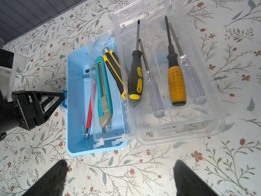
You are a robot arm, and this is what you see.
Prompt: What planar nudge makes the fingers point straight at the yellow-black knife at (114, 71)?
Response: 1.0 centimetres left, 0.8 centimetres up

Prompt: tcp to the yellow-black knife at (114, 71) along the approach axis, how far
Response: 20.4 centimetres

Prompt: aim check on the teal utility knife at (103, 89), tolerance 3 centimetres
Reply YES or NO.
Response: NO

Prompt: 10 centimetres forward along the gripper axis — would that still leave it short of the teal utility knife at (103, 89)? Reply YES or NO.
Response: YES

